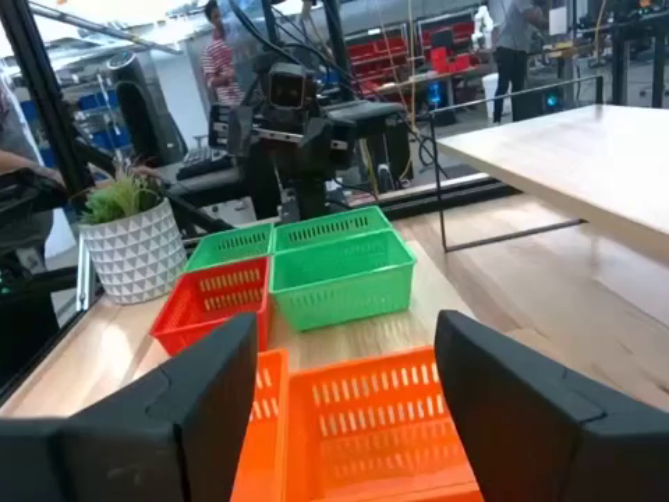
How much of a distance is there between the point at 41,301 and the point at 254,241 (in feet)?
1.445

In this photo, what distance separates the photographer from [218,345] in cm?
8.4

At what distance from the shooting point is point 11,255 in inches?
31.53

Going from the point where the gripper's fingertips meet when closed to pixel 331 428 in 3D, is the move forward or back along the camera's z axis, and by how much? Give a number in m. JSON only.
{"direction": "forward", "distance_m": 0.234}

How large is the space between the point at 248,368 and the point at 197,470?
0.029m

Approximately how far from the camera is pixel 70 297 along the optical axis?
2.423ft

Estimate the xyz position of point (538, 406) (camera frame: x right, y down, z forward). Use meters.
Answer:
(0.030, 0.023, 0.069)

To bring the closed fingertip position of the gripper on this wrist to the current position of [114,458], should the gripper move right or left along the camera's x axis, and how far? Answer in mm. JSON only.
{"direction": "left", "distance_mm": 25}

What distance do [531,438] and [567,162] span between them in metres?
0.372

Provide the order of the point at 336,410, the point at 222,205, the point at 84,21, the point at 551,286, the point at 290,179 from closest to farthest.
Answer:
the point at 336,410 < the point at 551,286 < the point at 290,179 < the point at 222,205 < the point at 84,21

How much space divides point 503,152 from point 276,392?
1.026 ft

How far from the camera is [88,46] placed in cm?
315.3

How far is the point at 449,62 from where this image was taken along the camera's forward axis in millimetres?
3417

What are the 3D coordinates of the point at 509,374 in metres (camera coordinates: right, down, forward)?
(0.029, 0.021, 0.077)

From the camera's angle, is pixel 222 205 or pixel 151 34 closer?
pixel 222 205

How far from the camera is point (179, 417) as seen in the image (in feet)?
0.194

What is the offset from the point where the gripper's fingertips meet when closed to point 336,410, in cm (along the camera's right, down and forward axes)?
(-0.3, 10.0, 22.9)

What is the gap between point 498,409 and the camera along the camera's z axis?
0.081 meters

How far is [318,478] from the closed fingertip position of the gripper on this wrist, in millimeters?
242

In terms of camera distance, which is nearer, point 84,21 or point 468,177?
point 468,177

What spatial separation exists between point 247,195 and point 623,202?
1039mm

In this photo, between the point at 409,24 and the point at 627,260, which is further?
the point at 409,24

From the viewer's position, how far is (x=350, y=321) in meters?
0.507

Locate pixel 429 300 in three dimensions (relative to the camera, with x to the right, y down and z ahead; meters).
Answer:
(0.108, 0.057, 0.525)

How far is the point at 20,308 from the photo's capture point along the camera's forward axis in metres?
0.800

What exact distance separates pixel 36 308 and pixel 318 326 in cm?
61.1

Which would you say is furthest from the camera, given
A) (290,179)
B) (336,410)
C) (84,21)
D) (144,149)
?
(84,21)
